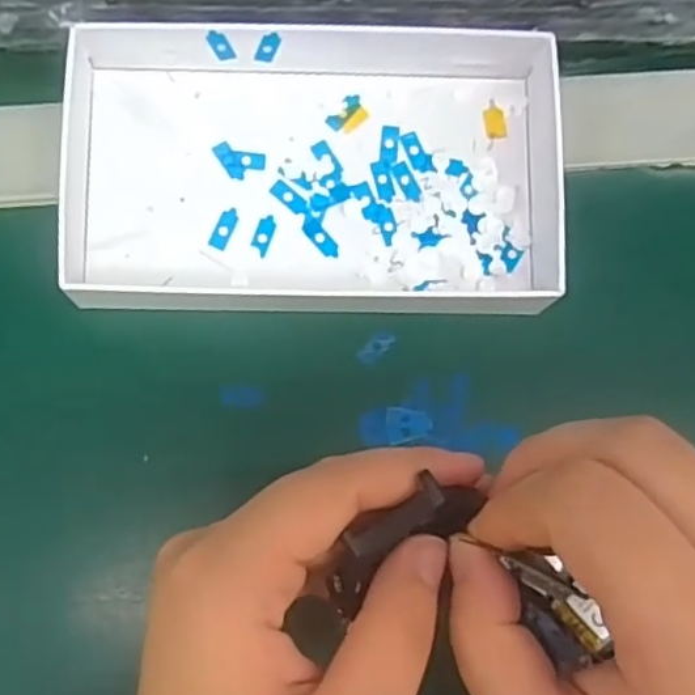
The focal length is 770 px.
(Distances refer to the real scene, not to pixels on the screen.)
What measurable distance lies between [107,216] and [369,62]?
11.7cm

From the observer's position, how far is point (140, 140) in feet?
0.978

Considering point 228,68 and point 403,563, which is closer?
point 403,563

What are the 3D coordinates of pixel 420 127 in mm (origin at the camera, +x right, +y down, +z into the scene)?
(27, -84, 310)

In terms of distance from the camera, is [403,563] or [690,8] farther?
[690,8]

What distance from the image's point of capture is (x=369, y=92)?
311 millimetres

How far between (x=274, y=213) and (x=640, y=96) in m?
0.155

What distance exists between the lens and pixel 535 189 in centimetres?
30.8

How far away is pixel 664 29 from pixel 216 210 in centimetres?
18.9

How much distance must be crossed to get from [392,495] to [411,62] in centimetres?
19.1

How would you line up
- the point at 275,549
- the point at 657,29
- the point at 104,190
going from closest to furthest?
the point at 275,549 → the point at 104,190 → the point at 657,29

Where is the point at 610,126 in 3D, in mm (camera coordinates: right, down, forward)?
(103, -86, 323)

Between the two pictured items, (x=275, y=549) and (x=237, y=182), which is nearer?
(x=275, y=549)

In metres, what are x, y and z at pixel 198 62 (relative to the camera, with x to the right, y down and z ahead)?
(-0.057, -0.107, 0.300)

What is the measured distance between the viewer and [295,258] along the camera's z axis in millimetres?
295

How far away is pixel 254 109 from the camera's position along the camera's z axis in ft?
1.001

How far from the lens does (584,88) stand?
0.320 metres

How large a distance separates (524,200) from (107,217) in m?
0.158

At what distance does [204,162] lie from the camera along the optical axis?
29.9 cm

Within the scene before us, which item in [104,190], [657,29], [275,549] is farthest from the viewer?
[657,29]

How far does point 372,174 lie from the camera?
30.5cm

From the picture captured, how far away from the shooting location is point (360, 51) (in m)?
0.311

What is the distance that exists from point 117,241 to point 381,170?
104 millimetres
